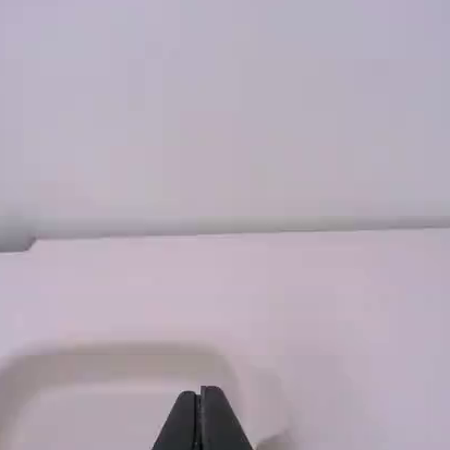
how far forward along the approach axis is the shallow white dish located at (50,433) relative to the finger tips -> 15.3 centimetres
what's the in-plane offset to the shallow white dish located at (50,433) from the tool tip's line -> 11.0 centimetres to the left, then 18.0 centimetres down
